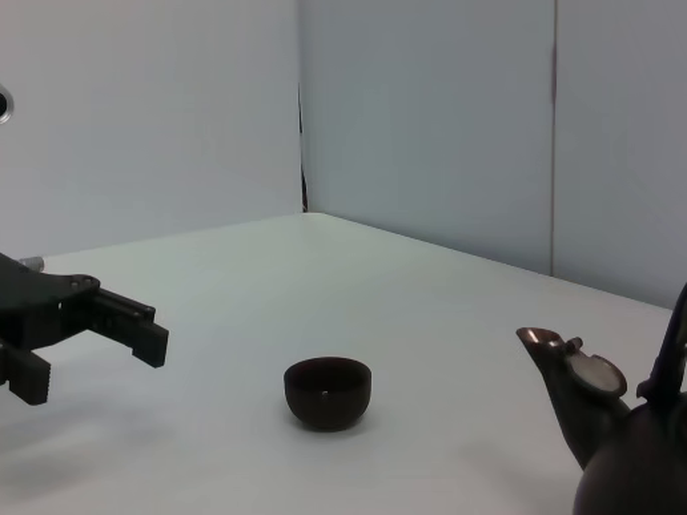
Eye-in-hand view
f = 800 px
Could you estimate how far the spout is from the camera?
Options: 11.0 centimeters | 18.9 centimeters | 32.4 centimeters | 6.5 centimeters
32.4 centimeters
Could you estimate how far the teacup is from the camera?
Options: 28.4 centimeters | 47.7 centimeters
47.7 centimeters
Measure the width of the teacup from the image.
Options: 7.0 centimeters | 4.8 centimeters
4.8 centimeters
